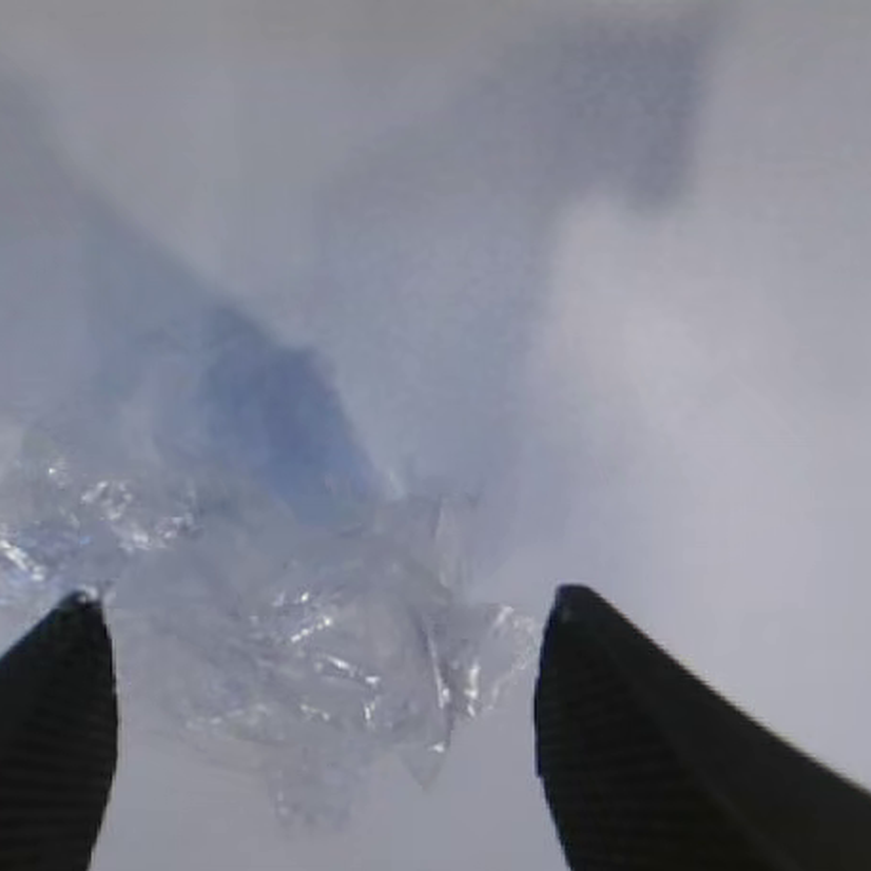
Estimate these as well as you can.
Prompt: Lateral shift needed to align the end effector with the crumpled plastic sheet at (x=263, y=617)? Round it.
Response: Estimate: 0.01 metres left.

Prompt: How far does the hand need to go straight ahead to be even with the crumpled plastic sheet at (x=263, y=617)? Round it.
Response: 0.04 metres ahead.

